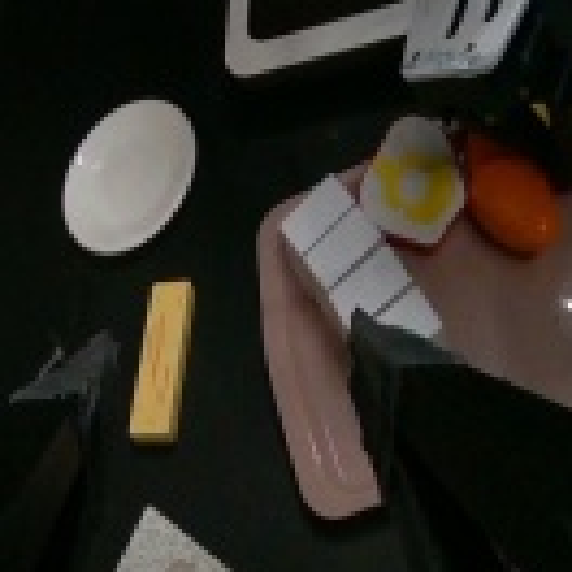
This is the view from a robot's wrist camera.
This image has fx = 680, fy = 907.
1. I'd like the distance from the camera to the white plate. Use centimeters. Reply in plain English.
48.2 cm from the camera.
